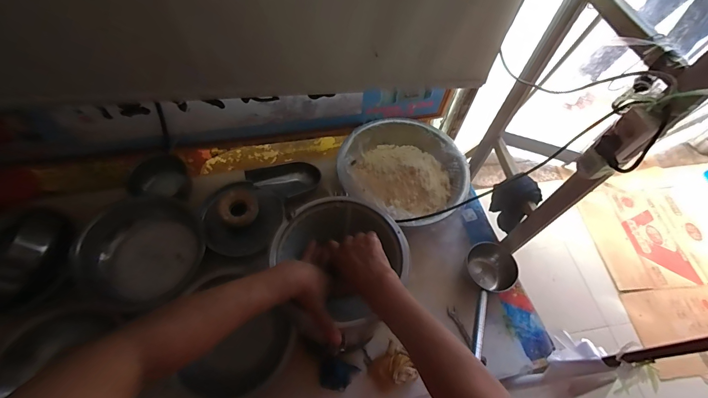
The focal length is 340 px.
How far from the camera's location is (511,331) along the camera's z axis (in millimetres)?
938

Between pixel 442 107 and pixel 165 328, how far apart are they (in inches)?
42.42

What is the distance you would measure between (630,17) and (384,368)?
884 millimetres

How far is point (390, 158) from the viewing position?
3.685 ft

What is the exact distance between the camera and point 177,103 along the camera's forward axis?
91.1cm

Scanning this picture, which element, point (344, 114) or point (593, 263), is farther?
point (593, 263)

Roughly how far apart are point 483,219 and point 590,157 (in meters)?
0.47

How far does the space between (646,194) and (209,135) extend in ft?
7.12

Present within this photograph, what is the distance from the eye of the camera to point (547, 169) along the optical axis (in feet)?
5.91

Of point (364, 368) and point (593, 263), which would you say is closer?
point (364, 368)

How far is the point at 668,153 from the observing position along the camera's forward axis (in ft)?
6.61

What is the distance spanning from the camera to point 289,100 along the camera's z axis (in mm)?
1006

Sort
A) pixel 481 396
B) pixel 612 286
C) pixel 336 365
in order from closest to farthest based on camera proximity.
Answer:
pixel 481 396
pixel 336 365
pixel 612 286

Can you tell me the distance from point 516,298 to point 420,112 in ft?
2.17

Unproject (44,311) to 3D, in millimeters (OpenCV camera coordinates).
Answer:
(-788, 286, 859)

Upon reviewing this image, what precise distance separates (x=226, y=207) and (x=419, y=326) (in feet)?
2.25

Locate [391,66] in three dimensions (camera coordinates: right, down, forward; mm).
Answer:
(98, -342, 874)

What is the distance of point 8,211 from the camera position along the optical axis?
3.060 ft

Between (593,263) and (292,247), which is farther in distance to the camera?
(593,263)

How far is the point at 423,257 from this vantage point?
3.455ft

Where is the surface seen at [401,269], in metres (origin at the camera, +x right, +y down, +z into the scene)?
(0.079, 0.118, 0.564)

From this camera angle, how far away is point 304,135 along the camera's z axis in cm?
116.8

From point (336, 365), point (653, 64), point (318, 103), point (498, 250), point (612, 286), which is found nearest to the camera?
point (653, 64)
